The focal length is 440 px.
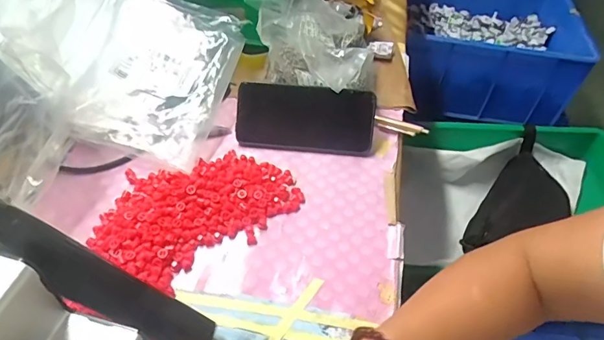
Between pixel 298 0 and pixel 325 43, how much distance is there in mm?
71

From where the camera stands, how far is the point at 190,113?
0.555 meters

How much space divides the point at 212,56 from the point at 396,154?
28.3 centimetres

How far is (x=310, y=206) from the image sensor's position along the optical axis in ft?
1.621

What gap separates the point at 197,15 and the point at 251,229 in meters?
0.352

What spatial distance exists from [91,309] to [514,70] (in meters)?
1.151

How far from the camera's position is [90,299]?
328 mm

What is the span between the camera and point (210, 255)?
44.9 centimetres

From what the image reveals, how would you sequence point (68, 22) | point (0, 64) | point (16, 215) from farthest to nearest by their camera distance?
point (68, 22) > point (0, 64) > point (16, 215)

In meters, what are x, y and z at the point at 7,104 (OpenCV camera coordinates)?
(-0.302, -0.067, 0.455)

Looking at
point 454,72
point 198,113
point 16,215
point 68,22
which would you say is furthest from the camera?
point 454,72

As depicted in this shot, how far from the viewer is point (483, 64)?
1.157 meters

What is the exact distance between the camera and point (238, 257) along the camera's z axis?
0.446 metres

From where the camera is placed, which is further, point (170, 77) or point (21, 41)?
point (170, 77)

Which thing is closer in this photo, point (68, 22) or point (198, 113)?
point (68, 22)

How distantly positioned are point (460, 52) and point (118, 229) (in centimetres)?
98.5

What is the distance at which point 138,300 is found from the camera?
0.342 m

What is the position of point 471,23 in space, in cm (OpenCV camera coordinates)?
(57.9, -50.1, 151.4)

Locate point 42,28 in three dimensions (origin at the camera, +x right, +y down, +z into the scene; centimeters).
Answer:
(-27.0, -14.7, 46.1)

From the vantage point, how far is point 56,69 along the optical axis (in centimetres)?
46.1

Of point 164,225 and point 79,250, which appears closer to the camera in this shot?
point 79,250

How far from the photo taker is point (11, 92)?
1.481 ft

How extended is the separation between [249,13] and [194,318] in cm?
46.0
